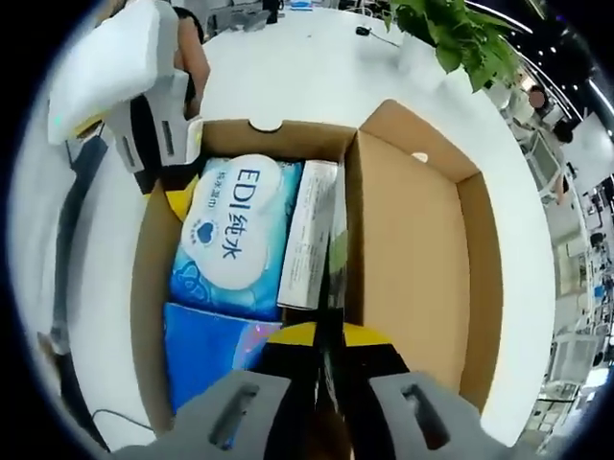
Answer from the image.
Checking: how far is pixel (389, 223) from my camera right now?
13.0 centimeters
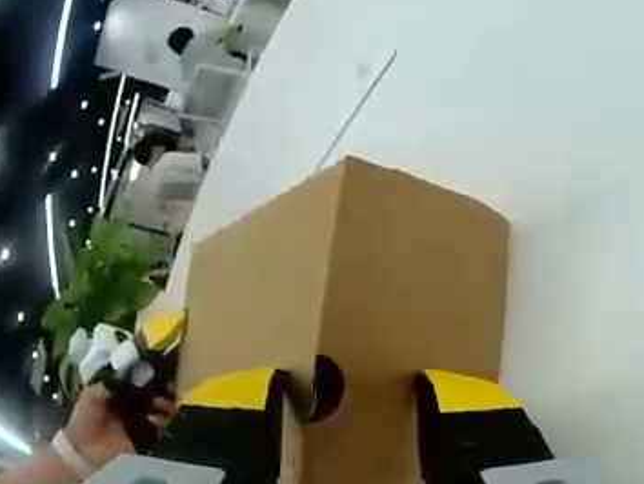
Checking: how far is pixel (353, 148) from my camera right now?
33.0 centimeters
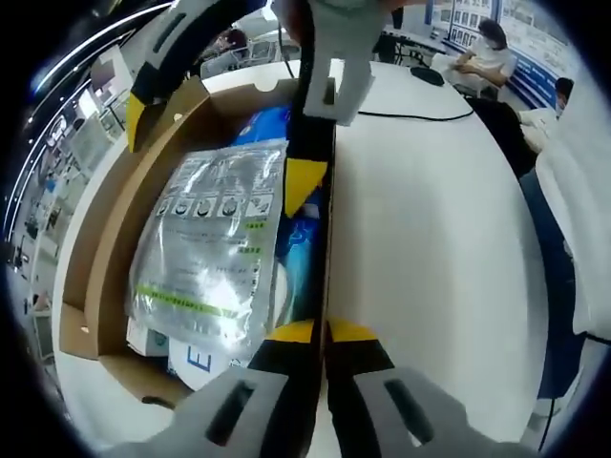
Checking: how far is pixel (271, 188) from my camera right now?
13.3 centimeters
